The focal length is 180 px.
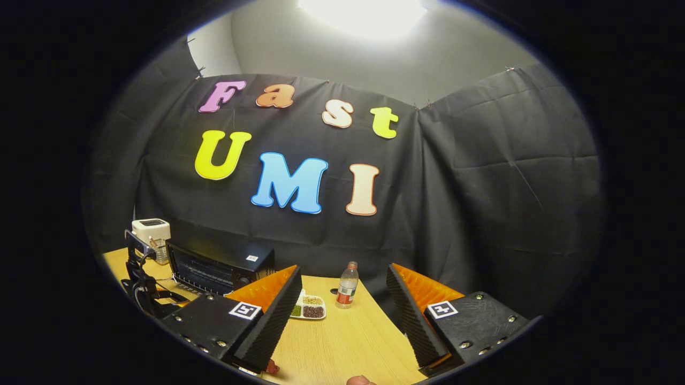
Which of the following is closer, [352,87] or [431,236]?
[431,236]

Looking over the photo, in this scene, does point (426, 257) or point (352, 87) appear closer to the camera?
point (426, 257)

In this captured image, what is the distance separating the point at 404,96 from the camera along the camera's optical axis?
124.2 centimetres

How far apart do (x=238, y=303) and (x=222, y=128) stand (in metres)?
1.09

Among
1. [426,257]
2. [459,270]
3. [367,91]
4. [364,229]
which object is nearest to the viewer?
[459,270]

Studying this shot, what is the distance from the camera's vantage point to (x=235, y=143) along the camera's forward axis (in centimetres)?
77.6

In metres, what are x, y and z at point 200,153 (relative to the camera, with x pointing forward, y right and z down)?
(0.699, -0.825, -0.272)

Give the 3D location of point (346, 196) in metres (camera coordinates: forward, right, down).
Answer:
(0.935, 0.011, 0.010)

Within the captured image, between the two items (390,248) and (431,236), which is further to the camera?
(390,248)

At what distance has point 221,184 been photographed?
743 millimetres

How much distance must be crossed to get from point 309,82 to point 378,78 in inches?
26.71

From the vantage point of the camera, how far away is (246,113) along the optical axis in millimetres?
805

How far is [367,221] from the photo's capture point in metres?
0.94

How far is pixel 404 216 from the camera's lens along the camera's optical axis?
3.158 feet

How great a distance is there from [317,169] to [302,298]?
0.72 m

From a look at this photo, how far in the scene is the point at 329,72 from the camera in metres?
1.10

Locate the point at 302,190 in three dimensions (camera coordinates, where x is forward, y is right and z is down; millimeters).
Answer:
(877, -218, -25)

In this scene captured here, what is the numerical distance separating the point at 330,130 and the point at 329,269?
2.931ft

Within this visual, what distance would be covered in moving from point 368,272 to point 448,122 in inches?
44.06

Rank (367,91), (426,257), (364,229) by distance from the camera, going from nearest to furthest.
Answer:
(426,257) < (364,229) < (367,91)

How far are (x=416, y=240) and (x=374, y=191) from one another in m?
0.41

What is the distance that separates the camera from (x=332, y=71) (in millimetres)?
1103

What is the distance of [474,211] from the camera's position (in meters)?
0.60
